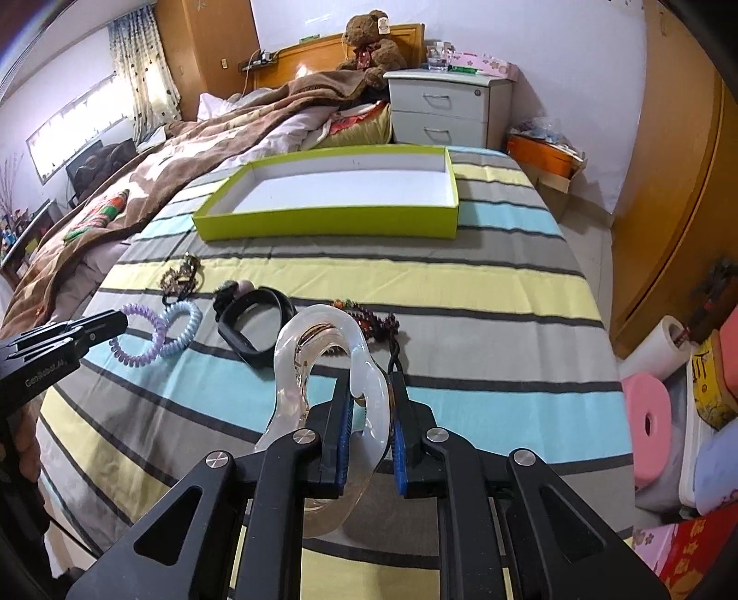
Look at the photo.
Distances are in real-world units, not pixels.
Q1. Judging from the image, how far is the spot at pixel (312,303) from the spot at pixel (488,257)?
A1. It's about 0.146 m.

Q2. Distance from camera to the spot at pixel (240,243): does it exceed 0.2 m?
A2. Yes.

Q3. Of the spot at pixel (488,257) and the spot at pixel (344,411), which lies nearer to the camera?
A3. Going with the spot at pixel (344,411).

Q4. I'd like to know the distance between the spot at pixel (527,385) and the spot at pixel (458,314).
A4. That's roughly 0.067 m.

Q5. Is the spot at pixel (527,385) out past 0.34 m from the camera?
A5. No.

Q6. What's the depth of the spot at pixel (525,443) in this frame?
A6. It's roughly 0.126 m from the lens.

